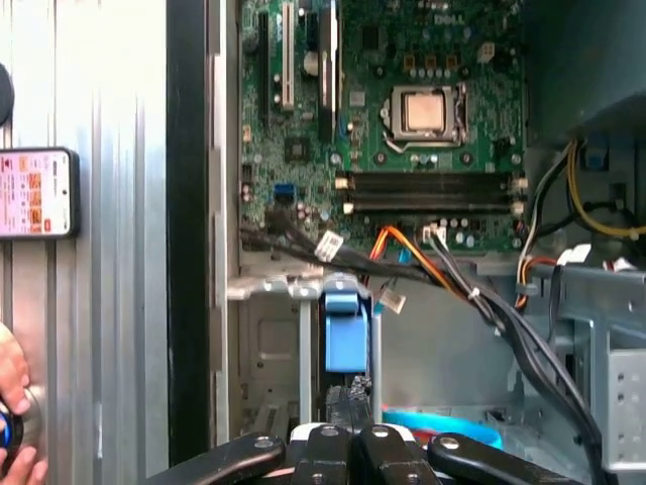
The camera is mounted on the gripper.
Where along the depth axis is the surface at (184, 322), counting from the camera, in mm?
Approximately 182 mm.
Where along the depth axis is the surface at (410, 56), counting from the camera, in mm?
Approximately 335 mm.
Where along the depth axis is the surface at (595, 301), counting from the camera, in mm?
Approximately 253 mm.
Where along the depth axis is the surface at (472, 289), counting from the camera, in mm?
Approximately 288 mm.
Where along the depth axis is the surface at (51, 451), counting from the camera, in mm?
Approximately 354 mm.
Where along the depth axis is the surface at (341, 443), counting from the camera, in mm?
Approximately 111 mm.
